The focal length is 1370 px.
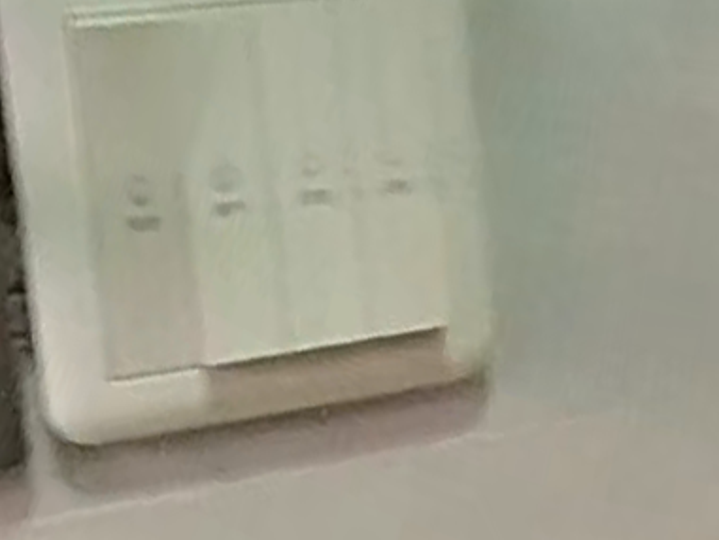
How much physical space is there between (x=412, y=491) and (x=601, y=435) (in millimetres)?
45

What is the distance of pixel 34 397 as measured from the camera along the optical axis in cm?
23.9

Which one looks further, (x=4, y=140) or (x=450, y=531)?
(x=450, y=531)

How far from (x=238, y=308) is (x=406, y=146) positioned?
0.043 m

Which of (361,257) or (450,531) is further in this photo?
(450,531)

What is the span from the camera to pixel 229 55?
23.8cm

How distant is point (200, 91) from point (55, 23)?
0.088ft

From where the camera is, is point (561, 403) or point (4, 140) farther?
point (561, 403)

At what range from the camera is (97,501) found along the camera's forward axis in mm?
247

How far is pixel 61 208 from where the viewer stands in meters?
0.233

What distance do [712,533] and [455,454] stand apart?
0.229ft

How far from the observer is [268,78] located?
0.240 metres

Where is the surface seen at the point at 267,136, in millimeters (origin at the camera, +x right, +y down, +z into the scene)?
(-16, -23, 240)

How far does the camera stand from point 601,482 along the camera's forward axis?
0.954ft

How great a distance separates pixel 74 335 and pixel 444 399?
0.073 m

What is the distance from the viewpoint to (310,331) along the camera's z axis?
0.245m

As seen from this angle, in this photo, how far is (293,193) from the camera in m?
0.243

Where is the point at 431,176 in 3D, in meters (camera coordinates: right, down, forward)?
(0.013, -0.017, 0.253)

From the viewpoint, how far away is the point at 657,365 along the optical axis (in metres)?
0.293

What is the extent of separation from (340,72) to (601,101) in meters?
0.064

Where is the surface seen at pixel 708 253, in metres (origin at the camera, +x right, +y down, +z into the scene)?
(0.073, -0.003, 0.290)
